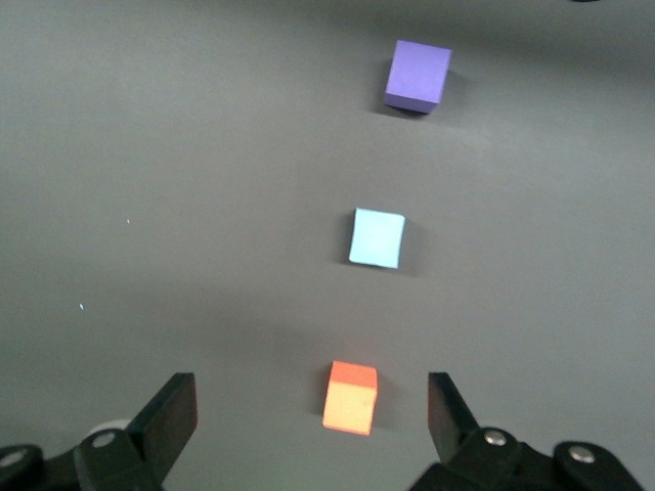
Q: What's the minimum gripper opening that fits around the orange block at column 350, row 396?
A: 6.5 cm
Q: Length of the straight line joining the purple block at column 418, row 75 and the blue block at column 377, row 237?
A: 19.2 cm
Q: Please tell me the depth of the orange block at column 350, row 396 as seen from the camera.
A: 50.5 cm
